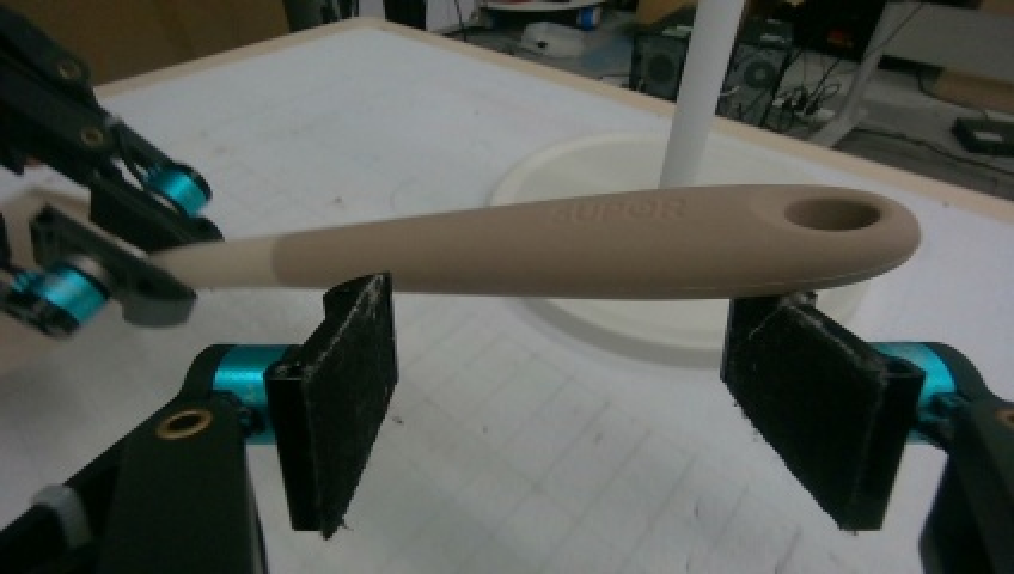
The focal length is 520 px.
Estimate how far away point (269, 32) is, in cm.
158.5
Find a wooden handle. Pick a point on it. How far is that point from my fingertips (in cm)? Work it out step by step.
Where the fingertips would meet: at (547, 316), depth ≈ 11.2 cm
Wooden handle: at (721, 242), depth ≈ 7.0 cm
Ahead = object depth - fingertip depth = 7.0 - 11.2 = -4.2 cm
Right of the fingertips ≈ 2.0 cm
Down from the fingertips ≈ -1.2 cm
Total distance = √(ahead² + right² + down²) = √((-4.2)² + 2.0² + (-1.2)²) = 4.8 cm
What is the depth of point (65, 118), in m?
0.143
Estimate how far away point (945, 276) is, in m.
0.271
